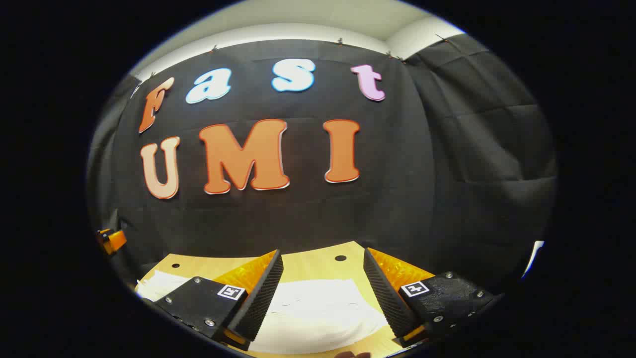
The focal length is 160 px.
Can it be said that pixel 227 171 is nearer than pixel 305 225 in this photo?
Yes

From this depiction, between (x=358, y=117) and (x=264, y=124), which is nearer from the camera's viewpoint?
(x=264, y=124)

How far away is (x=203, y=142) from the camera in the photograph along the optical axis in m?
0.544

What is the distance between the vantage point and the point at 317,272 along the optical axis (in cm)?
56.1

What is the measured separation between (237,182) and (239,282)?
0.611 m

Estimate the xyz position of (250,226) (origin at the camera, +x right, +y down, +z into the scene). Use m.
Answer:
(-0.310, 0.226, 0.655)

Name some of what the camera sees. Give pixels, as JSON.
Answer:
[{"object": "trousers", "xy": [318, 313]}]

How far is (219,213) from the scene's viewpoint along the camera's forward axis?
0.602 m

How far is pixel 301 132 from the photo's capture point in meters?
0.663

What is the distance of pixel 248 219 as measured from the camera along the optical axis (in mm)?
648

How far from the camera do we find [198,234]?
57.0cm

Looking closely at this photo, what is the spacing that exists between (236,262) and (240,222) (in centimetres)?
25.3

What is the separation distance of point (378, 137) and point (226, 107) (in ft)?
2.555

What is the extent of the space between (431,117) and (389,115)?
25.1 centimetres

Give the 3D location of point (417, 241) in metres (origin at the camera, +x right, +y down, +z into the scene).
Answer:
(0.575, 0.388, 0.751)

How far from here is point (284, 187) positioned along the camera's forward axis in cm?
68.0

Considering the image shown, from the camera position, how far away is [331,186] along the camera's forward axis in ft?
2.458

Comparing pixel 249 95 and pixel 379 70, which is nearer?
pixel 249 95
